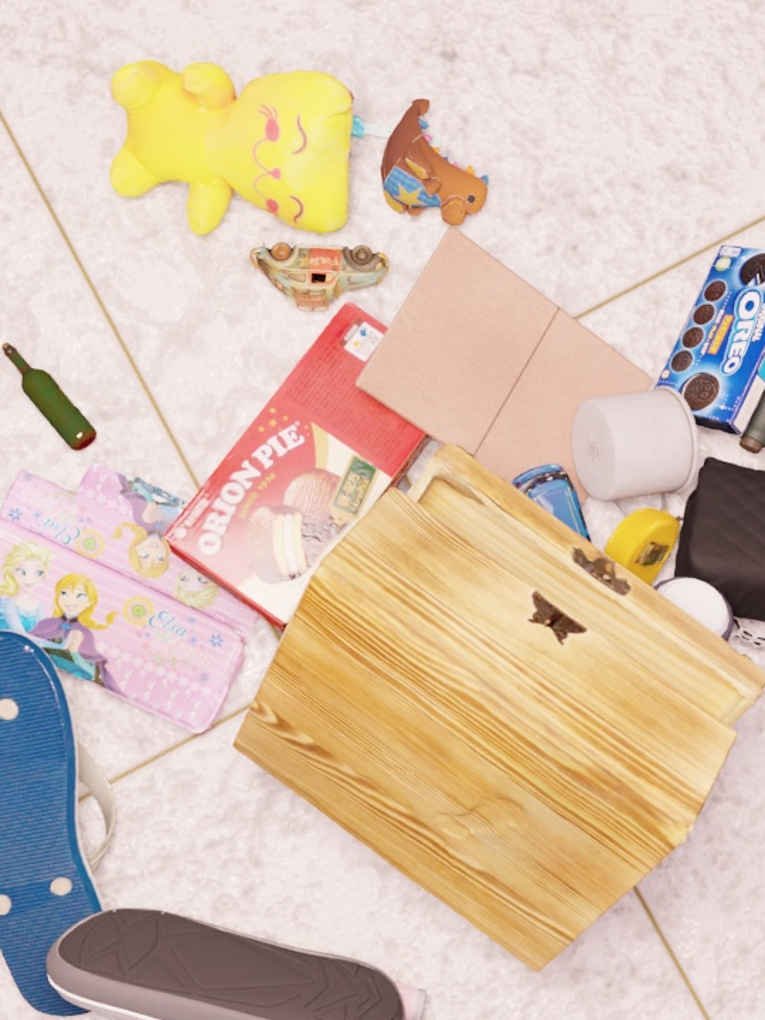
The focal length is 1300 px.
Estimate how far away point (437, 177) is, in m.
1.022
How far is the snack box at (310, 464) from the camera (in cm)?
99.9
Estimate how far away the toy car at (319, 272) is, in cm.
103.9
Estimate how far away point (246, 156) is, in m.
0.991
